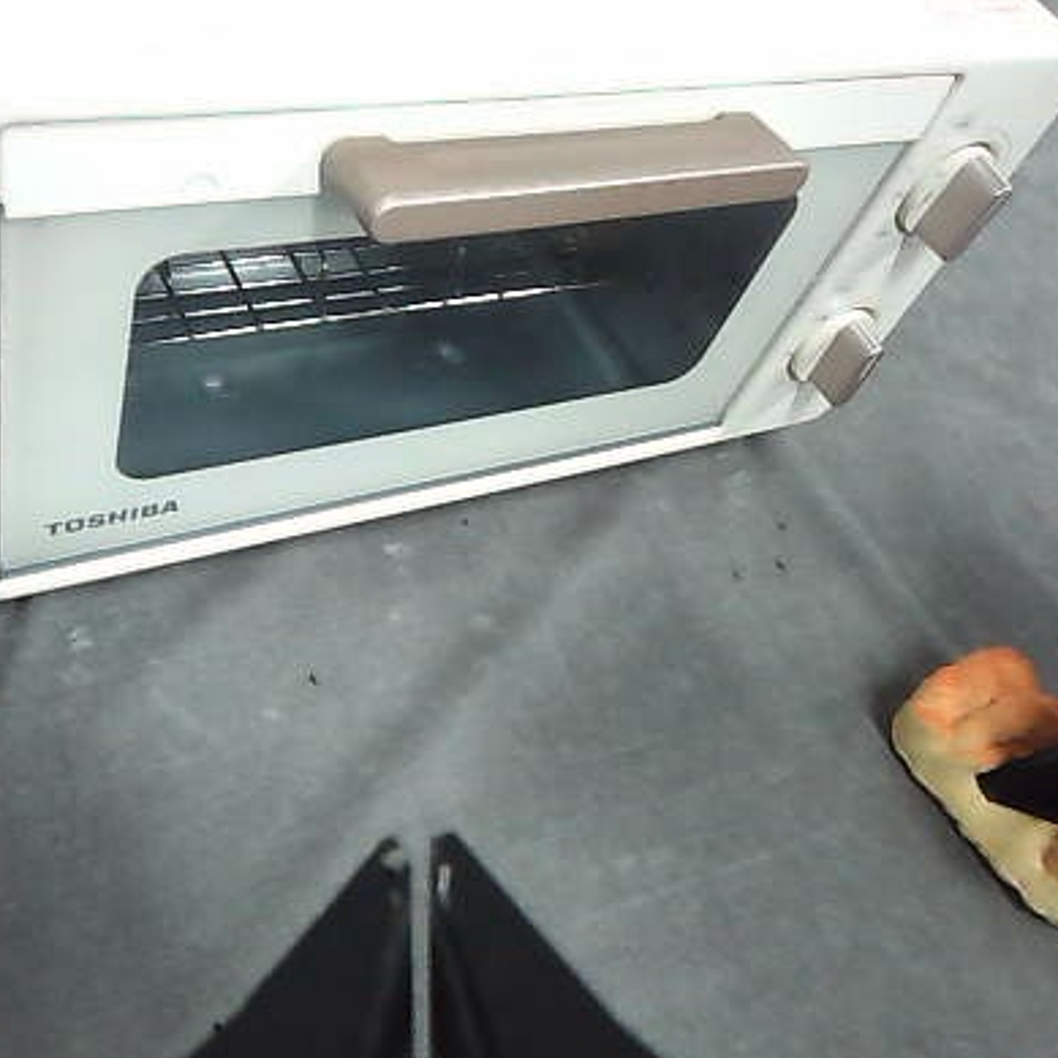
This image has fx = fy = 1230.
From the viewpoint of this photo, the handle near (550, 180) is 298 mm away.
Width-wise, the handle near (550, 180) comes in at 24 mm.
